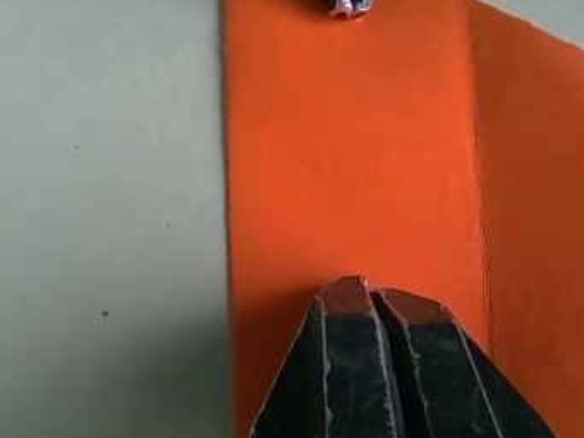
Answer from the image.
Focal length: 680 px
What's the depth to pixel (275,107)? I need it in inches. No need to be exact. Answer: ~5 inches
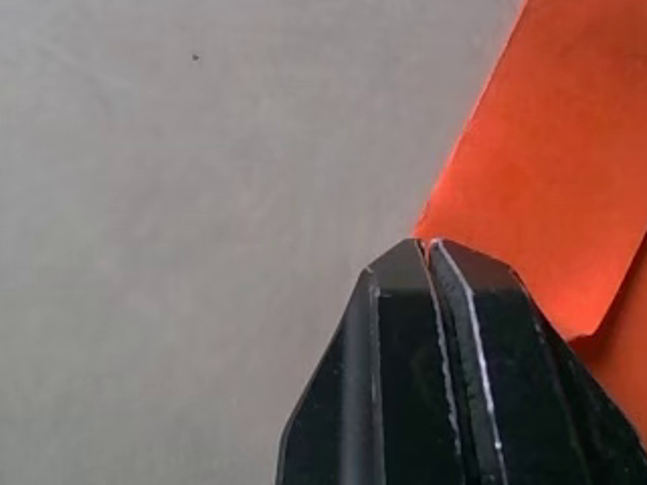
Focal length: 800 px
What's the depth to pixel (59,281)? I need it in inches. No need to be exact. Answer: ~4 inches
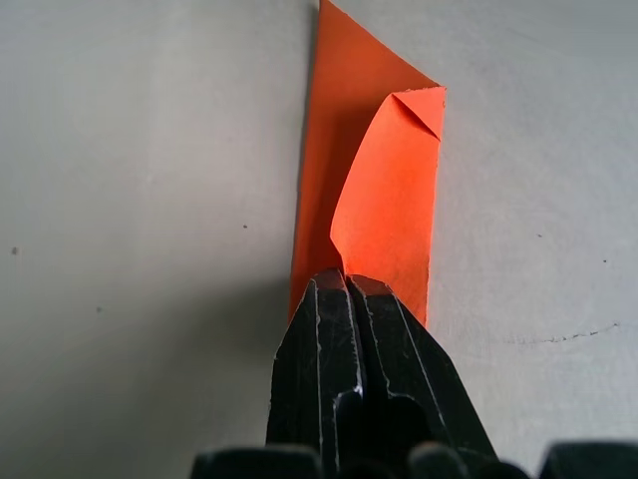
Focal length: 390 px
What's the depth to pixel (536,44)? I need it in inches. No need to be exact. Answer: ~7 inches
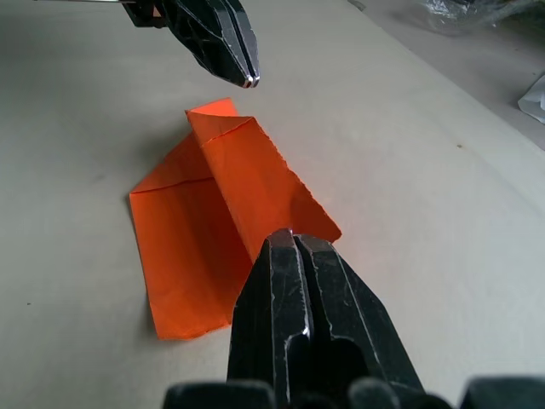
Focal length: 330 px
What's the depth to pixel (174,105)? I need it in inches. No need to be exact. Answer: ~8 inches
